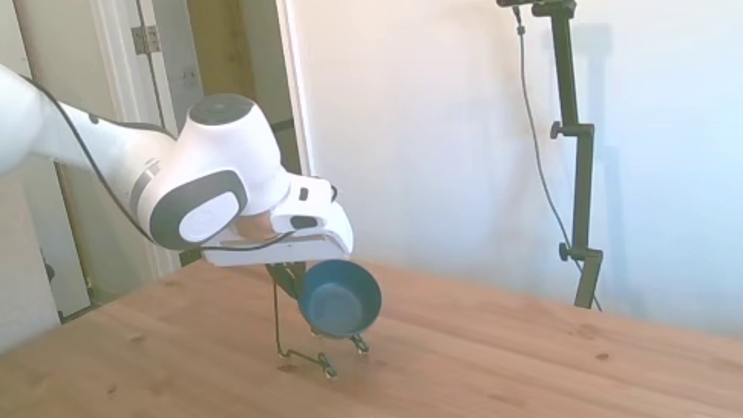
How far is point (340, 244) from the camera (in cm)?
76.2
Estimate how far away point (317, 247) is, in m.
0.775
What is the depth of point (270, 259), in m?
0.799
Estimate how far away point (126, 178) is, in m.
0.659
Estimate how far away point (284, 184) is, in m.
0.715
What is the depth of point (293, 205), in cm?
72.3
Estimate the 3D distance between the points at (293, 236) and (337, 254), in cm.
6.4
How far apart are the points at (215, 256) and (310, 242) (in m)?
0.134
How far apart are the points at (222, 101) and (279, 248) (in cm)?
22.2
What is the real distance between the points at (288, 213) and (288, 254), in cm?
9.6
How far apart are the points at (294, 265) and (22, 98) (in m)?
0.424
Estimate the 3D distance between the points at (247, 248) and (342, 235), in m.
0.131
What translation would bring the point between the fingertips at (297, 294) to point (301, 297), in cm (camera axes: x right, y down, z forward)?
0.5, 0.1, -1.4
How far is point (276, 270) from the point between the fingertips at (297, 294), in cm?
7.5
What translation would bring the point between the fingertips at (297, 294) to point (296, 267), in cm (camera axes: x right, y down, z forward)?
0.2, -5.0, -6.2
